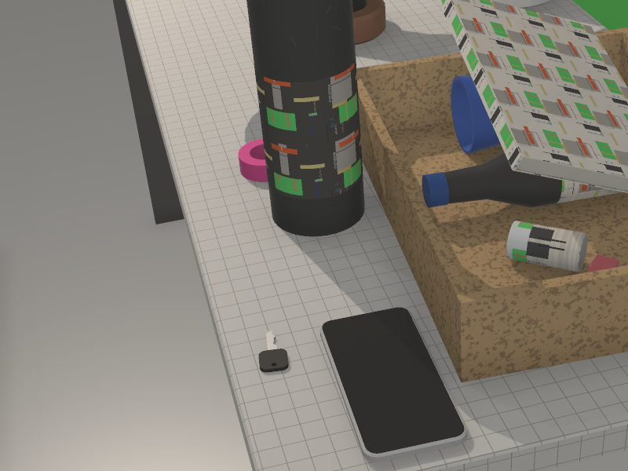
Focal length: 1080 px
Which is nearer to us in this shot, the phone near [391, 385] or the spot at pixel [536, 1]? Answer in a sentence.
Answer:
Comparing how far the phone near [391, 385] and the spot at pixel [536, 1] are from the camera, the nearer is the phone near [391, 385].
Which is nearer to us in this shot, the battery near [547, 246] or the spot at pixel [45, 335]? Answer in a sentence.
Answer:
Comparing how far the battery near [547, 246] and the spot at pixel [45, 335] are from the camera, the nearer is the battery near [547, 246].
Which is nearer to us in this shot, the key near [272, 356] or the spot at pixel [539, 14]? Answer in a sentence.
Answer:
Comparing how far the key near [272, 356] and the spot at pixel [539, 14] are from the camera, the nearer is the key near [272, 356].
